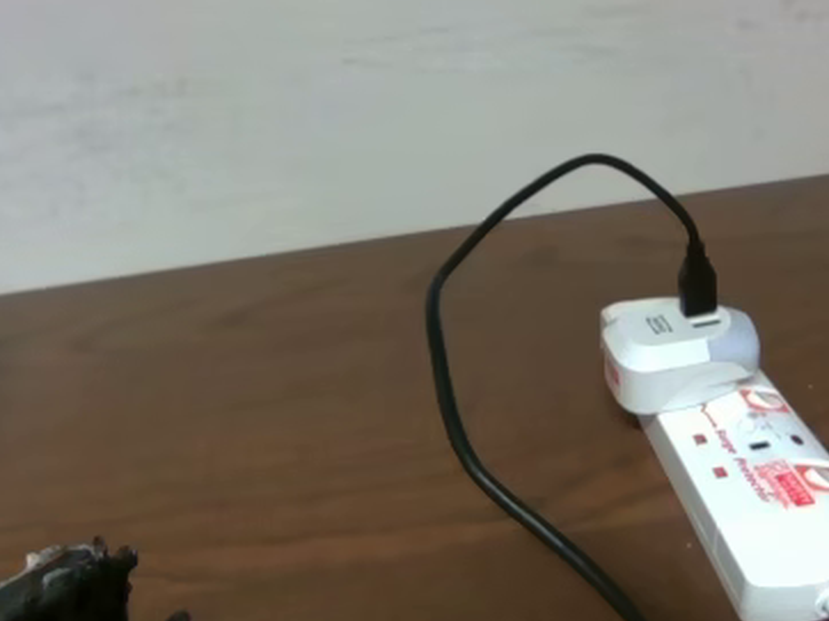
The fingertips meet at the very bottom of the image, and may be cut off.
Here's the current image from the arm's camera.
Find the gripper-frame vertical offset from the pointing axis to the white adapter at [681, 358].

Down 3.1 in

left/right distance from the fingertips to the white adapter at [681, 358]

Right 3.6 in

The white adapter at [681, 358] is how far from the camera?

About 13.3 in

